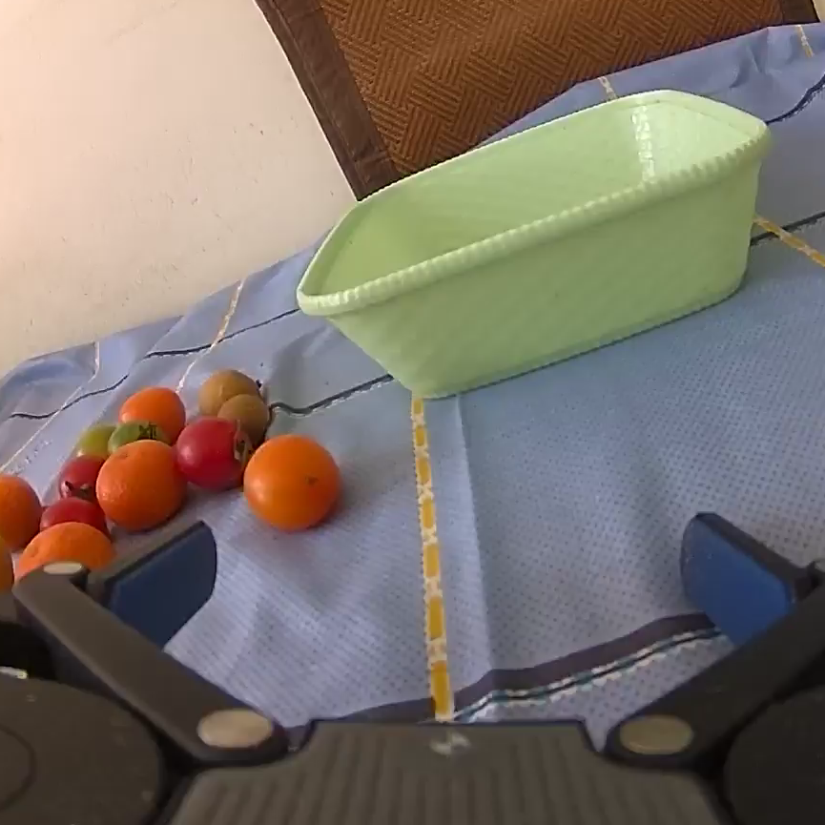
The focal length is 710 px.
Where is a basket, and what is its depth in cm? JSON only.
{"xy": [602, 224], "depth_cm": 20.4}
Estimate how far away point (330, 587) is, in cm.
18.6
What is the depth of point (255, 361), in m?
0.375
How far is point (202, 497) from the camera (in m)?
0.259
